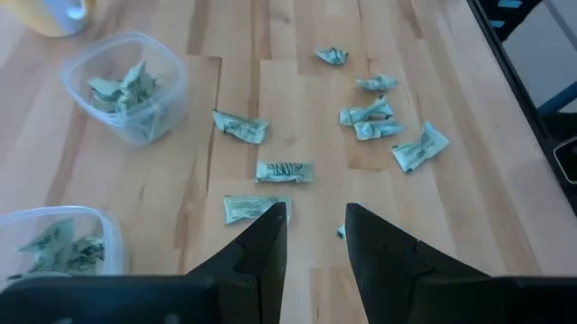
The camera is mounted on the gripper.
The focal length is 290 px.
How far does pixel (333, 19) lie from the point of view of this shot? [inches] About 15.4 in.
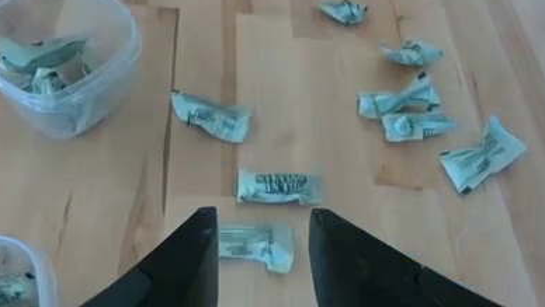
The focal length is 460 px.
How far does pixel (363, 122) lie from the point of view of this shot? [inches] About 12.7 in.
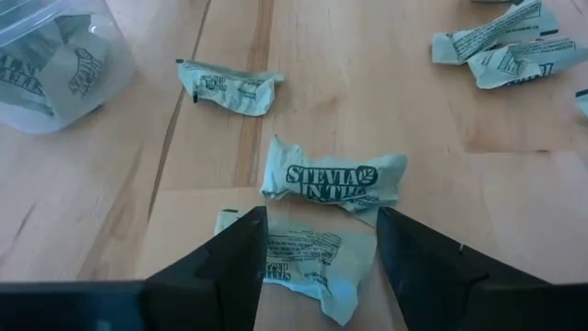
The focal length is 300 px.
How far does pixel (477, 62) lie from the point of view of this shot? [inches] About 5.4 in.
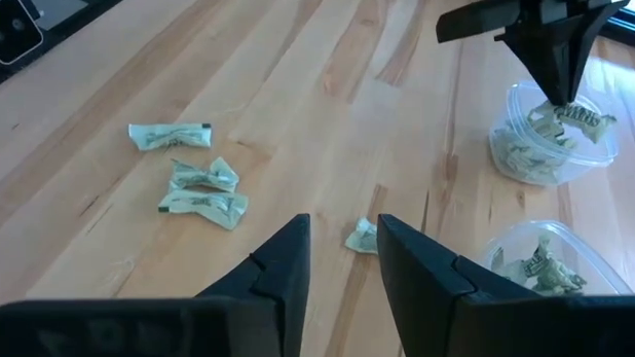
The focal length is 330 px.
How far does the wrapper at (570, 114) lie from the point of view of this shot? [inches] About 10.8 in.
